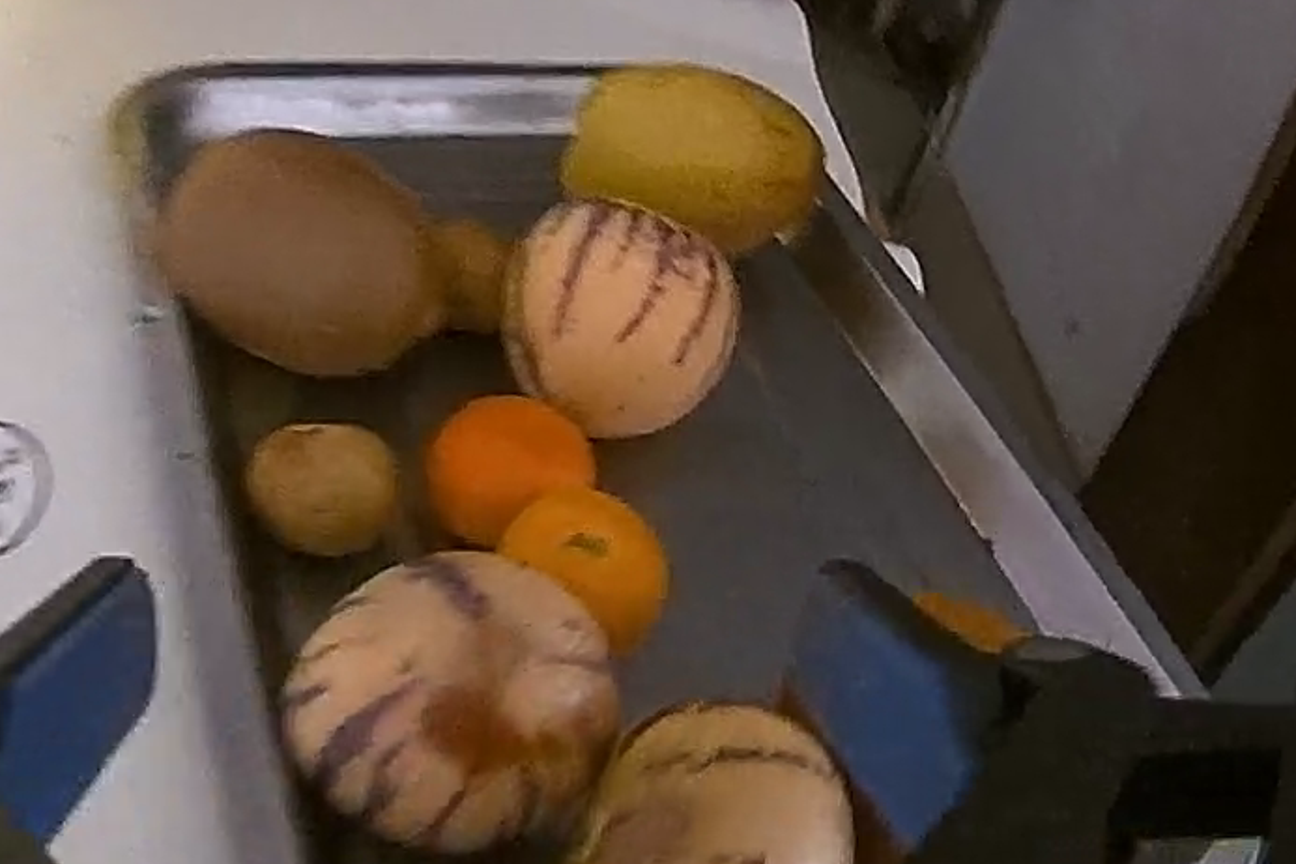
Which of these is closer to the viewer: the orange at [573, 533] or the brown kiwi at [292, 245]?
the orange
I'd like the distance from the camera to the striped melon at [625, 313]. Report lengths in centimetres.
29.0 centimetres
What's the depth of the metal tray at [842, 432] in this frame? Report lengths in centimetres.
33.2 centimetres
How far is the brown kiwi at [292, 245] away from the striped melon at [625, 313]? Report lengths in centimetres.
7.1 centimetres
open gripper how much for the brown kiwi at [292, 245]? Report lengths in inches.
2.6 inches
